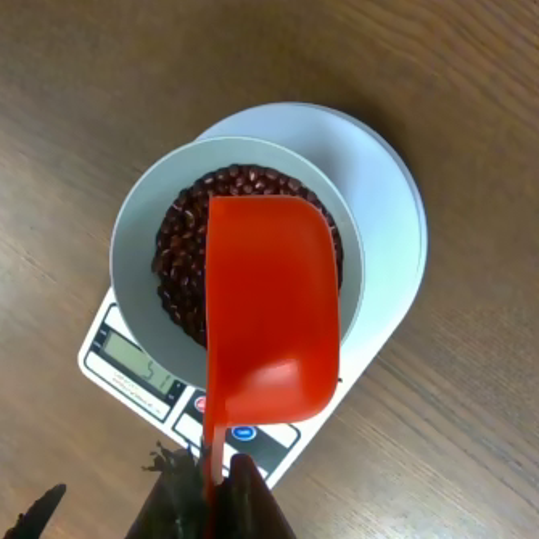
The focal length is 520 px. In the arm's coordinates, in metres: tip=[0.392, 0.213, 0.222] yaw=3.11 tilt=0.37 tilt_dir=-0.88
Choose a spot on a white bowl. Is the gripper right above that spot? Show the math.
White bowl: at (139, 240)
Where the gripper would land: (318, 289)
Gap right in the image ≈ -0.086 m
Gap up in the image ≈ 0.031 m
Image right, in the arm's axes = (cos(yaw), sin(yaw)) = (cos(3.11), sin(3.11)) = (-1.000, 0.032)
Image up, in the arm's axes = (-sin(yaw), cos(yaw)) = (-0.032, -1.000)
Move = gap right * image right + gap up * image up = -0.086 * (-1.000, 0.032) + 0.031 * (-0.032, -1.000) = (0.085, -0.034) m
Target = tip + move = (0.392, 0.213) + (0.085, -0.034) = (0.477, 0.179) m
Length of the move = sqrt(0.085^2 + (-0.034)^2) = 0.092 m
Lined up (within 0.02 m)? 0.092 >= 0.02, so no
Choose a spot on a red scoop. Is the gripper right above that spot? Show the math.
Red scoop: at (264, 304)
Where the gripper would land: (318, 289)
Gap right in the image ≈ 0.005 m, after correcting for the viewing angle (in raw pixels, the point is left of the landing spot)
Gap up in the image ≈ 0.029 m, after correcting for the viewing angle (in raw pixels, the point is below the landing spot)
Image right, in the arm's axes = (cos(yaw), sin(yaw)) = (cos(3.11), sin(3.11)) = (-1.000, 0.032)
Image up, in the arm's axes = (-sin(yaw), cos(yaw)) = (-0.032, -1.000)
Move = gap right * image right + gap up * image up = 0.005 * (-1.000, 0.032) + 0.029 * (-0.032, -1.000) = (-0.006, -0.029) m
Target = tip + move = (0.392, 0.213) + (-0.006, -0.029) = (0.386, 0.184) m
Length of the move = sqrt((-0.006)^2 + (-0.029)^2) = 0.030 m
Lined up (within 0.02 m)? 0.030 >= 0.02, so no
